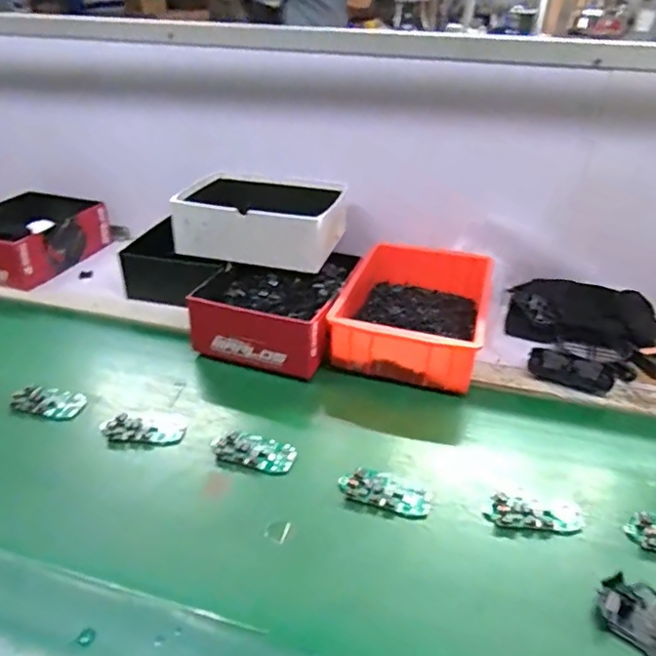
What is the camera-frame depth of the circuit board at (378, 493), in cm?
59.1
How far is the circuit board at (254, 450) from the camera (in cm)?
64.0
